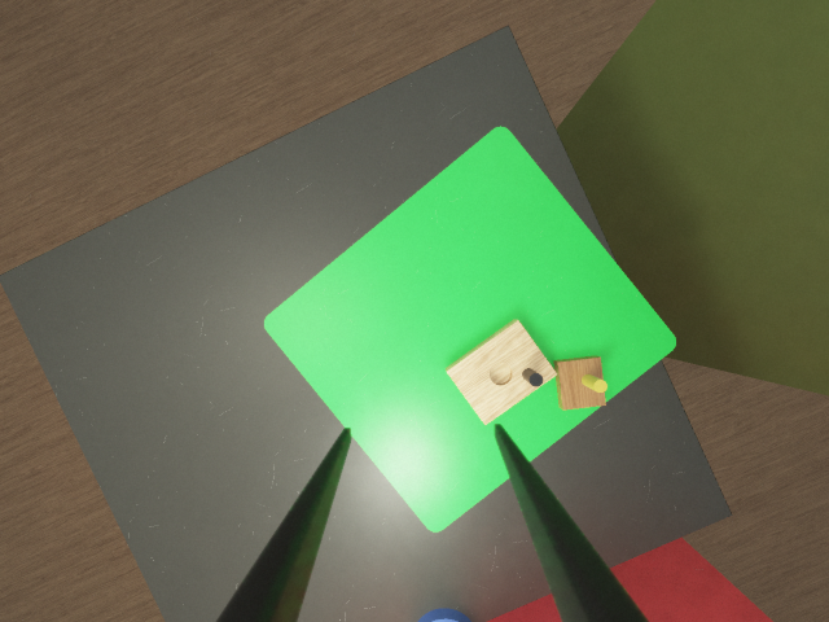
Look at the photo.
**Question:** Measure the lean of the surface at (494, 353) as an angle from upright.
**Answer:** 90 deg

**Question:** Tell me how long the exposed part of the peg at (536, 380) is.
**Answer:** 32 mm

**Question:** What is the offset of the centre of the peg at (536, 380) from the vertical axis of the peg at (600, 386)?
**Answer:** 78 mm

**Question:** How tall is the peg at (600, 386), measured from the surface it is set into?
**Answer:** 34 mm

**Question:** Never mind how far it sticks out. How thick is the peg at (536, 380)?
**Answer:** 16 mm

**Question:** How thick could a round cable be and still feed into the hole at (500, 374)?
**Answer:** 29 mm

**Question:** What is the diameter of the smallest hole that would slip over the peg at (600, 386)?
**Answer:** 16 mm

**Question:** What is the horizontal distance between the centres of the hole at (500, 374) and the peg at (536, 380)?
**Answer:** 35 mm

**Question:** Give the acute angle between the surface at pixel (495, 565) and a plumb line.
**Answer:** 90 deg

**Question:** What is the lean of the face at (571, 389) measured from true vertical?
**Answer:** 90 deg

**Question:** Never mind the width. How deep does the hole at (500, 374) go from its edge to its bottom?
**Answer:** 10 mm

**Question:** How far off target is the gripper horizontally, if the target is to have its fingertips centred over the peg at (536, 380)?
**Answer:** 139 mm

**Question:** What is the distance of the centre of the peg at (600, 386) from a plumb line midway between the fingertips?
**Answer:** 217 mm

